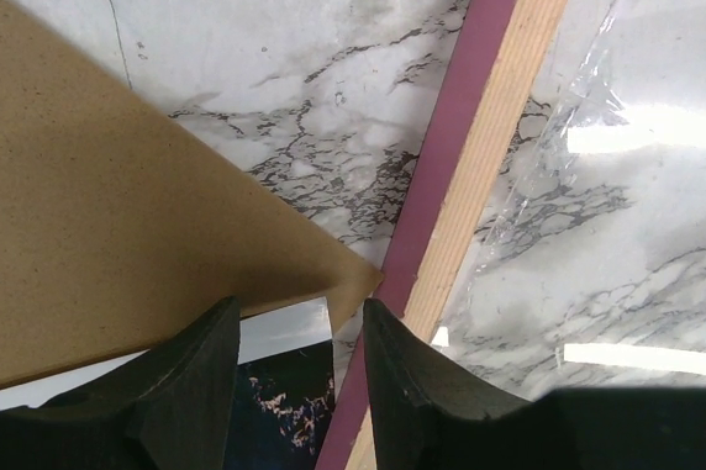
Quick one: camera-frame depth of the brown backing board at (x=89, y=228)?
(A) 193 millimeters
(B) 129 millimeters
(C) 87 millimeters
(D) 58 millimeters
B
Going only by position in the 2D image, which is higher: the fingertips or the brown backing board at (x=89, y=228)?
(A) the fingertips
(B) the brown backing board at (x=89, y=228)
B
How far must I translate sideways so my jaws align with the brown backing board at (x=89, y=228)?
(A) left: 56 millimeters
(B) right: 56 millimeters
A
